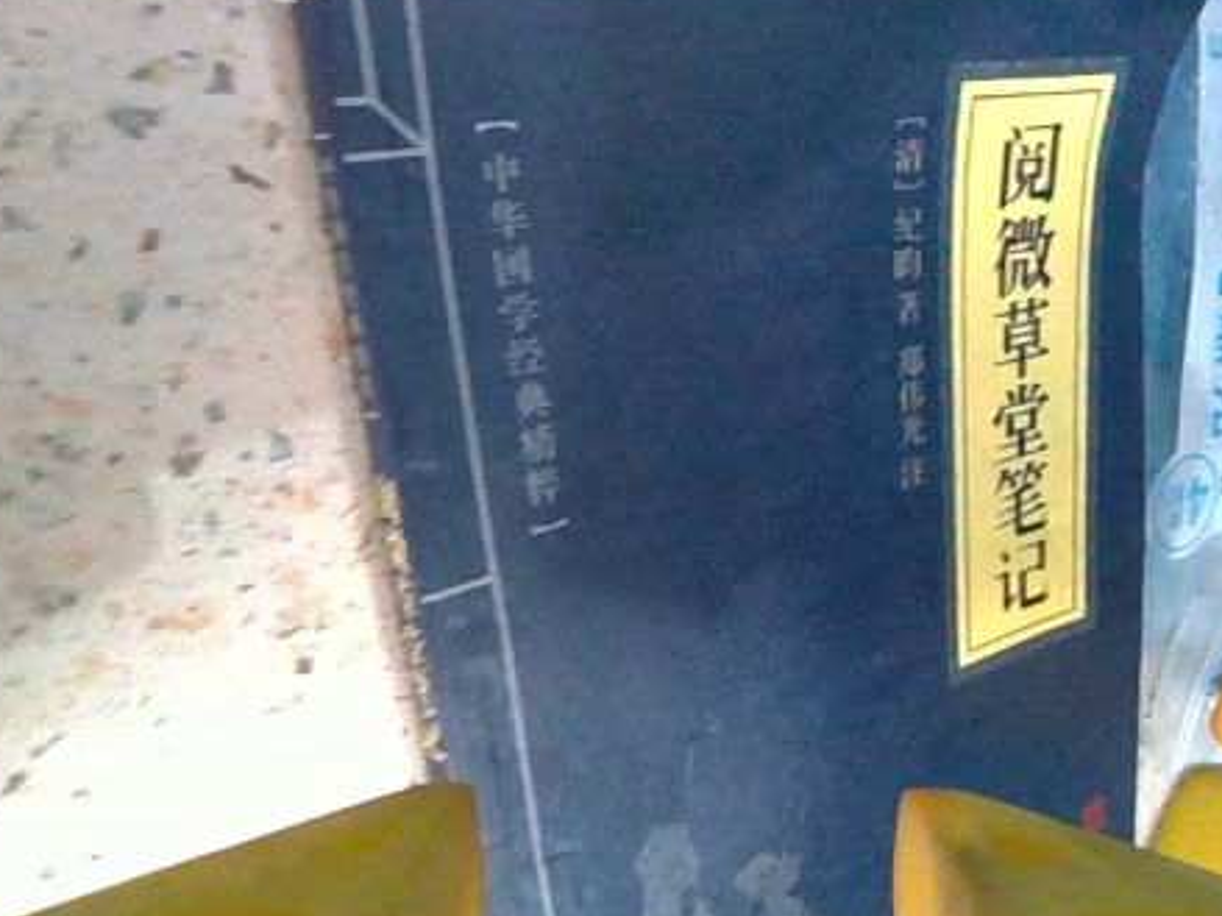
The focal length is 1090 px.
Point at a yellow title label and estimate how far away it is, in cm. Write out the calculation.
Pixel: (1025, 129)
Edges: (1007, 649), (1036, 79)
Span in pixels = √((1036 - 1007)² + (649 - 79)²) = 571 px
Real span ≈ 9.1 cm
Distance = focal length × real span / span in pixels = 1090 × 9.1 / 571 = 17.4 cm
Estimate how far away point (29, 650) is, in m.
0.106
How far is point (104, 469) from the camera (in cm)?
10.8
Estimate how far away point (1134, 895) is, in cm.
7.0
